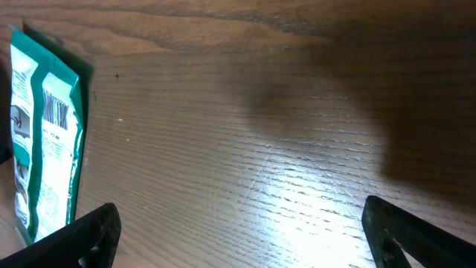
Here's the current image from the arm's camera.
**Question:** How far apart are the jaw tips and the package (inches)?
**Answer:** 9.2

